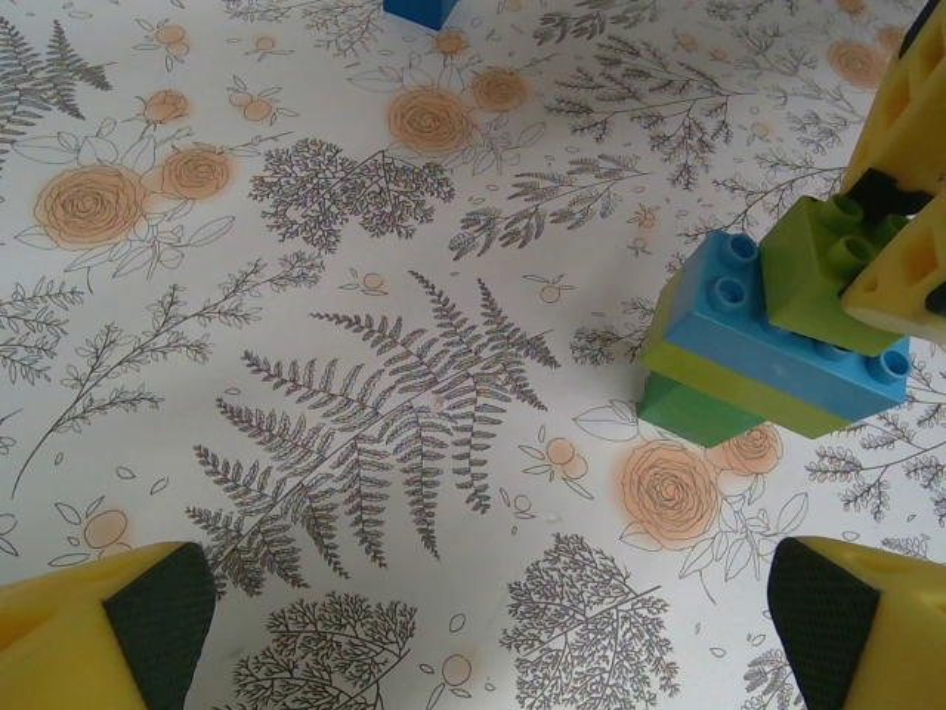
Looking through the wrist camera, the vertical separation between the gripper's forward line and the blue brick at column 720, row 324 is 0.011 m up.
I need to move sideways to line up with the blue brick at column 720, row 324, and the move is 0.064 m to the right.
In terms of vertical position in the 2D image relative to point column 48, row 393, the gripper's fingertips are further down.
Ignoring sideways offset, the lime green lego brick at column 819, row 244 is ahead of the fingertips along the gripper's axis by 0.069 m.
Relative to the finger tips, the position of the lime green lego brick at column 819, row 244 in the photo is higher.
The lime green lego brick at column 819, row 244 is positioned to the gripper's right.
